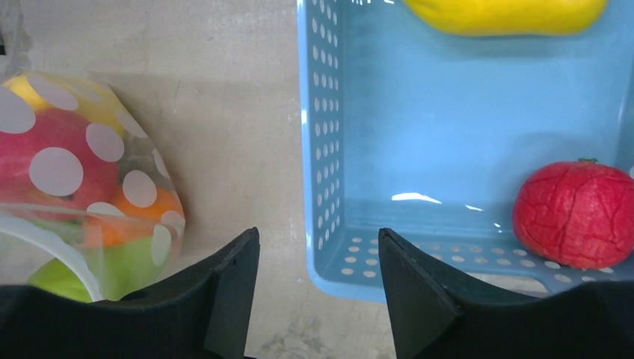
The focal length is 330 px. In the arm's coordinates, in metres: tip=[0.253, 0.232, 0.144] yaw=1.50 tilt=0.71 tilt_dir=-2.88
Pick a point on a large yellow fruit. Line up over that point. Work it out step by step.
Large yellow fruit: at (467, 18)
Where the gripper would land: (362, 193)
Offset right in the picture: about 0.068 m
Offset up in the picture: about 0.116 m
Picture right, in the arm's axes = (cos(yaw), sin(yaw)) = (cos(1.50), sin(1.50)) = (0.071, 0.997)
Picture up, in the arm's axes = (-sin(yaw), cos(yaw)) = (-0.997, 0.071)
Move = offset right * picture right + offset up * picture up = 0.068 * (0.071, 0.997) + 0.116 * (-0.997, 0.071) = (-0.111, 0.076) m
Goal = tip + move = (0.253, 0.232) + (-0.111, 0.076) = (0.142, 0.308) m
Length of the move = sqrt((-0.111)^2 + 0.076^2) = 0.135 m
Lined up already (within 0.02 m)? 0.135 >= 0.02, so no
